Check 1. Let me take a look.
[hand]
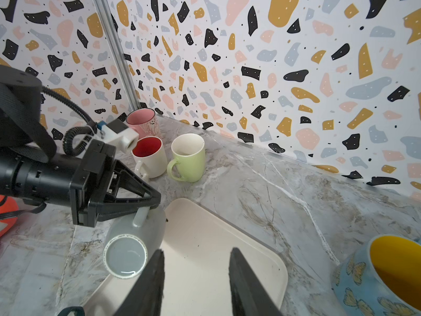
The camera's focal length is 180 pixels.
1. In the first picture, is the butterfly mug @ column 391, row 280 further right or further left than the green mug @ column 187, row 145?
Right
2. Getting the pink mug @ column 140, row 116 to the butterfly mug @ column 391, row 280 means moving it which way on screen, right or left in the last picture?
Right
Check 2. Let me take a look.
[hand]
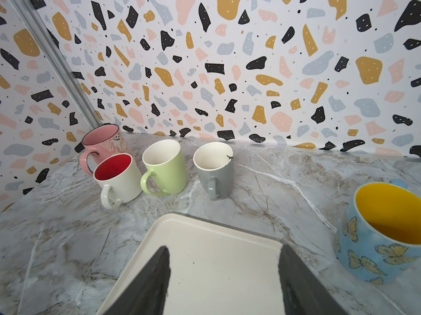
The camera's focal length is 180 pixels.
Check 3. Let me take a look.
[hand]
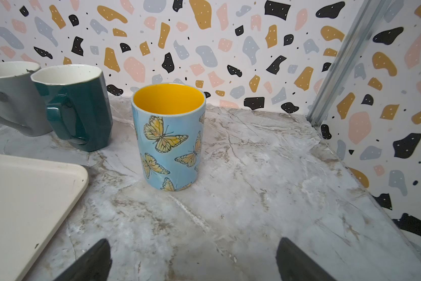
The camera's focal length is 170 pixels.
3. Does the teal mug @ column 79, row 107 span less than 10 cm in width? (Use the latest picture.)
Yes
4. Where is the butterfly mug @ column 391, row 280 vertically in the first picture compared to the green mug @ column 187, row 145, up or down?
Down
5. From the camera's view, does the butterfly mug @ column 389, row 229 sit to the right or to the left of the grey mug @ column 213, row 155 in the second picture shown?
Right
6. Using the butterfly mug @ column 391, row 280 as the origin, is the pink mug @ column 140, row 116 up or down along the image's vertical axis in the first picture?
Up
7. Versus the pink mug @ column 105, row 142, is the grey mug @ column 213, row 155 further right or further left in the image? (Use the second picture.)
Right
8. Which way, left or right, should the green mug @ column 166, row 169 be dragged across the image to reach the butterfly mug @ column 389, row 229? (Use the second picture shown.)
Right
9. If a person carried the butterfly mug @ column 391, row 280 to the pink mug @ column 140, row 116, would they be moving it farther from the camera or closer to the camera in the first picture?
Farther
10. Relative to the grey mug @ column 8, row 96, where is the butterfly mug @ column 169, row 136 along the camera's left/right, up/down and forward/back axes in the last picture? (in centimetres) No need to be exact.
Right 25 cm / down 6 cm / back 8 cm
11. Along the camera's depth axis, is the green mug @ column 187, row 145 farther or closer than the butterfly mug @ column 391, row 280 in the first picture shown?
Farther
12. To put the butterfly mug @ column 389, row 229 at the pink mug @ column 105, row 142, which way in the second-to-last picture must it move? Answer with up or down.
Up
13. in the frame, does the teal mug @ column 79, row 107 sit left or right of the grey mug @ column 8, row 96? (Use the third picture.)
Right
